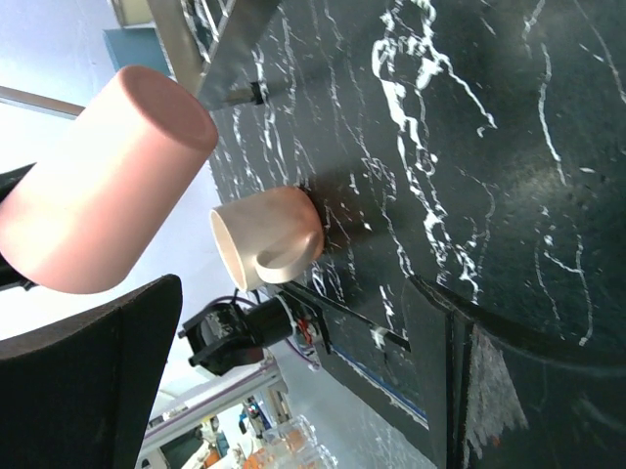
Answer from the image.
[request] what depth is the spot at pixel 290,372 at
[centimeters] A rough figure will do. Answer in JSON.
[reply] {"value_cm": 77}
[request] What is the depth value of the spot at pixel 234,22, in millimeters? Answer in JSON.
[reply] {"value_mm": 207}
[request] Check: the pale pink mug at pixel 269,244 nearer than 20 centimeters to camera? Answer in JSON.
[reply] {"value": false}
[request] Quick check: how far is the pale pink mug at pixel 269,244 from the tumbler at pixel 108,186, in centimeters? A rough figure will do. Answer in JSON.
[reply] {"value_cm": 16}
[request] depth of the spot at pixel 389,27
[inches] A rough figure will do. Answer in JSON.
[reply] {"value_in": 8}
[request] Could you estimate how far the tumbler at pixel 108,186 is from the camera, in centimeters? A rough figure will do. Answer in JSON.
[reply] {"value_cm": 20}
